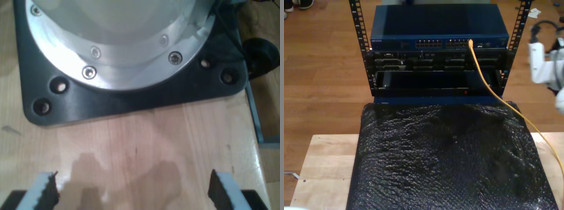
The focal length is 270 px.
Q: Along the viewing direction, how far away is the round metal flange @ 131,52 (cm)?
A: 15.5 cm
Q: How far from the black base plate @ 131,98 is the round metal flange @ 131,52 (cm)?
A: 3.2 cm
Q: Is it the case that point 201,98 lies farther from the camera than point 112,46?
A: yes
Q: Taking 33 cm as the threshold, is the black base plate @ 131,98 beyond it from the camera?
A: no
